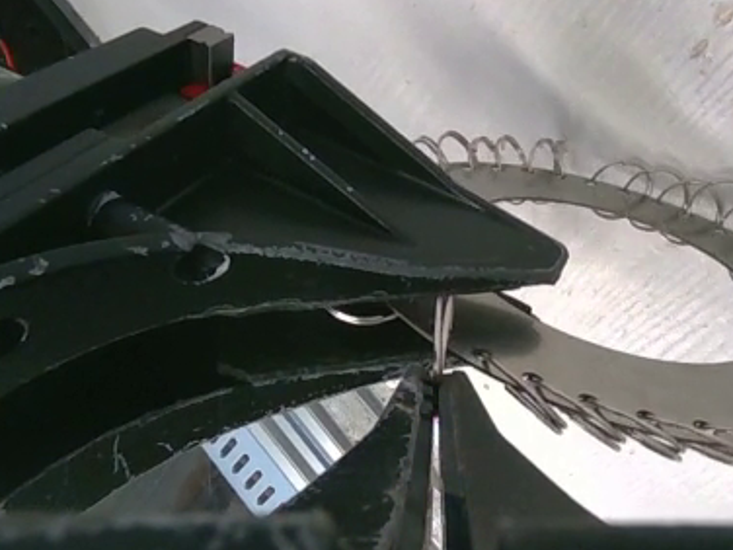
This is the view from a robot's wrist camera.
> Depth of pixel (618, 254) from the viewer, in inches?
The distance between the lens and pixel (618, 254) is 10.6 in.
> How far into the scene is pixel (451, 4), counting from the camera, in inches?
Pixel (451, 4) appears at a camera distance of 11.2 in.
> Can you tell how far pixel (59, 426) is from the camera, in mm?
Pixel (59, 426) appears at a camera distance of 147 mm.
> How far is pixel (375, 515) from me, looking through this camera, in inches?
The estimated depth of pixel (375, 515) from the camera is 3.1 in.
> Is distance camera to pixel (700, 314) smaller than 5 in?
No.
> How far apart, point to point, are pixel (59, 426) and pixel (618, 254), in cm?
A string stretched from pixel (59, 426) to pixel (618, 254) would measure 19.6 cm.
